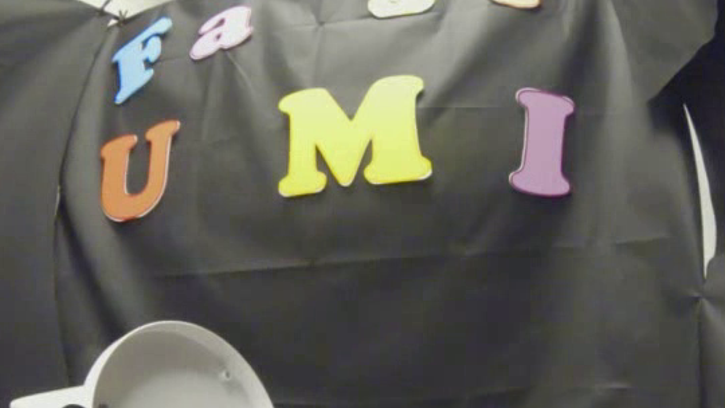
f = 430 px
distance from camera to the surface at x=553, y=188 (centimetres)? about 99 centimetres
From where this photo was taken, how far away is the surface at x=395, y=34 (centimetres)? about 120 centimetres
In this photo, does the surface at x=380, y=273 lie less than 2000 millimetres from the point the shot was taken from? yes
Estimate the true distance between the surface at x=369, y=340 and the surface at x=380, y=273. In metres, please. about 0.19 metres
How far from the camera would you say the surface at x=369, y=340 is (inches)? about 40 inches
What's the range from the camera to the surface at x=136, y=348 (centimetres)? about 45 centimetres
